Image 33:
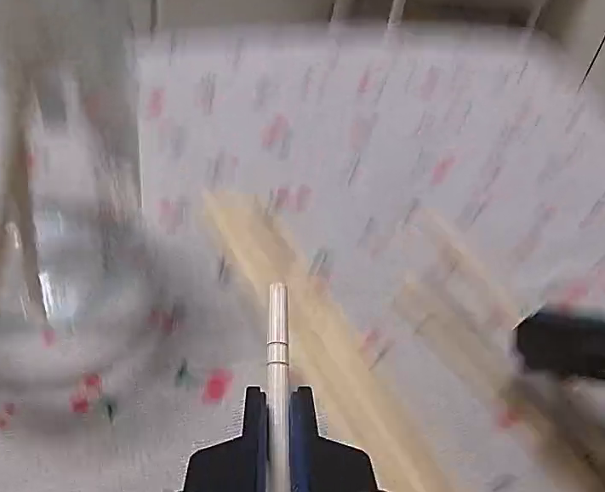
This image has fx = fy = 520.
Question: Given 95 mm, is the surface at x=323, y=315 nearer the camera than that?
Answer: No.

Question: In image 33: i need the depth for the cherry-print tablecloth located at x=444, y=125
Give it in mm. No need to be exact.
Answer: 275 mm.

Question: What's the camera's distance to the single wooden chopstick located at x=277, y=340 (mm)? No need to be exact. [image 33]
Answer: 146 mm.

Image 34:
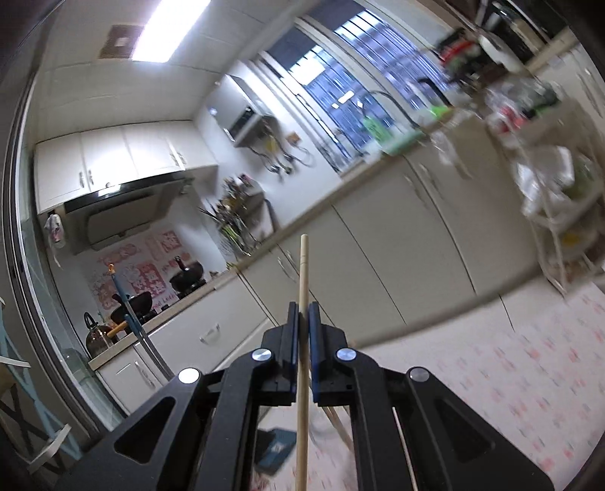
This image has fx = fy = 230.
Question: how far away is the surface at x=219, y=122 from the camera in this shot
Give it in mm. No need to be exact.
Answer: 1501 mm.

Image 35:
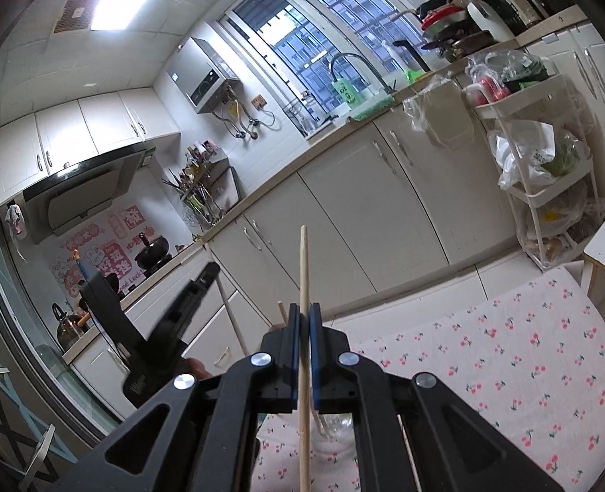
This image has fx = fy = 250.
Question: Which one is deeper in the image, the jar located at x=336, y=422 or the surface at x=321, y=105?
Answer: The surface at x=321, y=105.

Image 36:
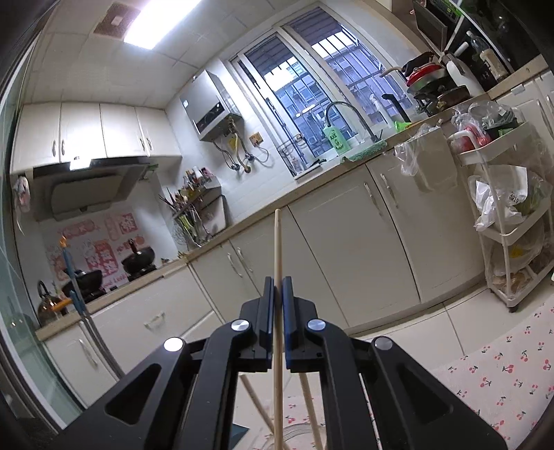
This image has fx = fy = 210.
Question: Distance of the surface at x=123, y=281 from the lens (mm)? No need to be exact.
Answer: 1238 mm.

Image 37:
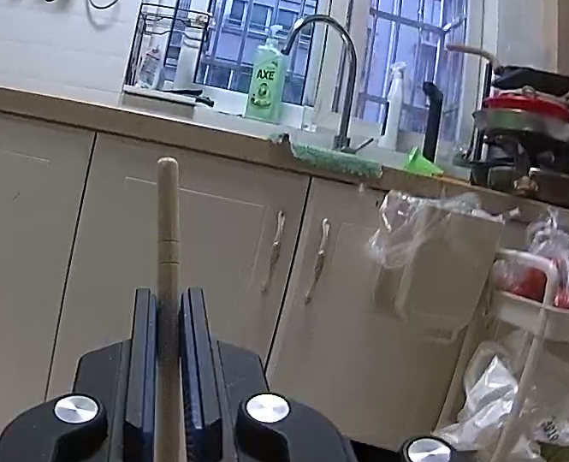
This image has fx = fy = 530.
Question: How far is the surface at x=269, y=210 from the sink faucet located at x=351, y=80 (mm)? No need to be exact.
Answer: 605 mm.

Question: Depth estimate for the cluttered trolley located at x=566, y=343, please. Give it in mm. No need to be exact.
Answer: 744 mm.

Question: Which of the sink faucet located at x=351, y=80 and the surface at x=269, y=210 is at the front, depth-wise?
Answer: The surface at x=269, y=210.

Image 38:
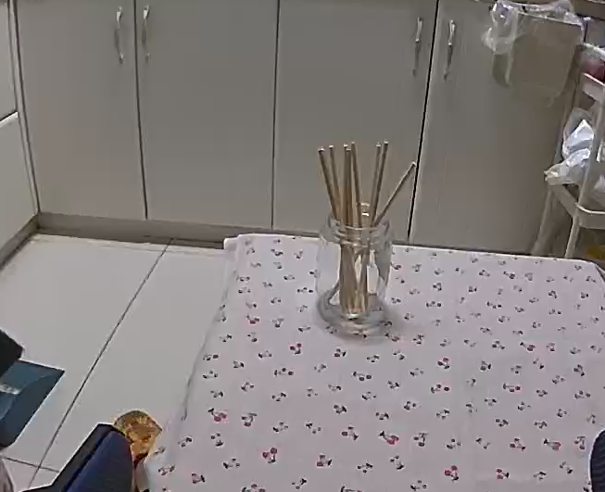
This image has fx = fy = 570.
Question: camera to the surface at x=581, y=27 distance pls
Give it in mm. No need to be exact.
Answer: 1072 mm.

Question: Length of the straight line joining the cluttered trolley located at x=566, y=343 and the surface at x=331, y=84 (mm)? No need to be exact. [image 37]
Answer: 1013 mm.

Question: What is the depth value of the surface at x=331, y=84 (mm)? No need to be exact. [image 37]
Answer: 1495 mm.

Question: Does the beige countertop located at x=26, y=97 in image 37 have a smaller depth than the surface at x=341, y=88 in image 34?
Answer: Yes.

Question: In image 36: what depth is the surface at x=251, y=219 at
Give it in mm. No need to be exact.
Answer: 992 mm.

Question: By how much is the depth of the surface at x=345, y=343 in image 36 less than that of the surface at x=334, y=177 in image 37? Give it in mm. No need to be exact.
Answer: 826 mm.

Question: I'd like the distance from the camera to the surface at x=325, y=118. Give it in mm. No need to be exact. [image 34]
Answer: 1441 mm.

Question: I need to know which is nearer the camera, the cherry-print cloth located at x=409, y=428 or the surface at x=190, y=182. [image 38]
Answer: The cherry-print cloth located at x=409, y=428.

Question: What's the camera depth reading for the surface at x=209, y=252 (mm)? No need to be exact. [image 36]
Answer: 1149 mm.

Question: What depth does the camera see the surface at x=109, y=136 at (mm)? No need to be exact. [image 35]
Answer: 1169 mm.

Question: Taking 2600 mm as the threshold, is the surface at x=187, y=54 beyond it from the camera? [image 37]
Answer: No.

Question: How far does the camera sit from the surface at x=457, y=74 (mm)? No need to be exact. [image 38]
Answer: 1288 mm.

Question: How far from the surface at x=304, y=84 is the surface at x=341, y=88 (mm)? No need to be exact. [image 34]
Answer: 298 mm.

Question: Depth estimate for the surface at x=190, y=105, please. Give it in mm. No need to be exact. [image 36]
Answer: 1392 mm.

